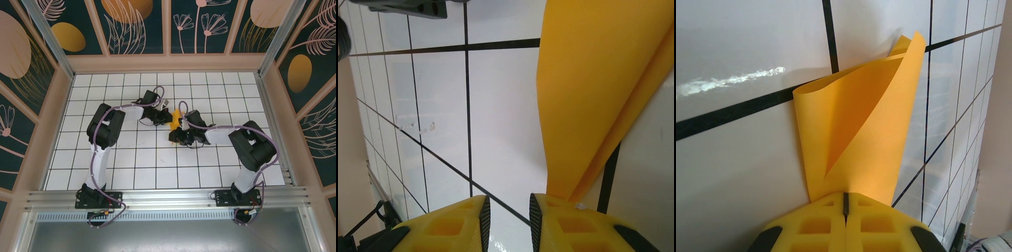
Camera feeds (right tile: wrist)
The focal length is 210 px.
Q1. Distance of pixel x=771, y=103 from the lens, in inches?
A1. Around 2.4 inches

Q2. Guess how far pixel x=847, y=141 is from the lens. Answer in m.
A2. Around 0.083 meters

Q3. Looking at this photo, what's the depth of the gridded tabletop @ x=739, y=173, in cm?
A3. Around 5.8 centimeters

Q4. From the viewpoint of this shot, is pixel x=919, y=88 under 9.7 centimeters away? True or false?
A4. False

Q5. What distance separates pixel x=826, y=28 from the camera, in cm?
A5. Around 7.2 centimeters

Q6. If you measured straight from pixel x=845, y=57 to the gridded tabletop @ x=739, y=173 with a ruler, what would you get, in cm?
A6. Around 5.6 centimeters

